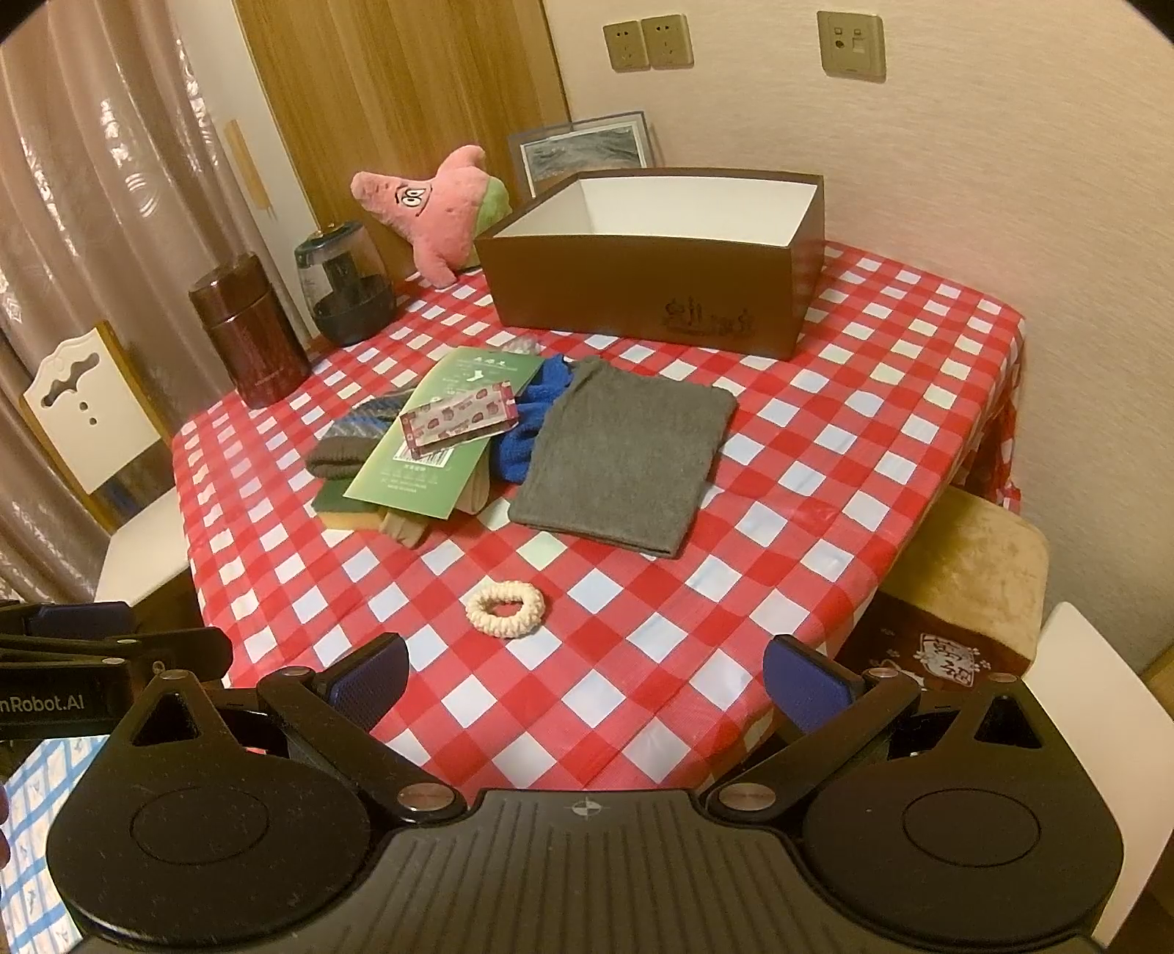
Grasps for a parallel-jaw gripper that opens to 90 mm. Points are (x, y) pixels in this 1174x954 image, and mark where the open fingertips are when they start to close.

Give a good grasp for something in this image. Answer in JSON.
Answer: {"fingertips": [[497, 652], [517, 577]]}

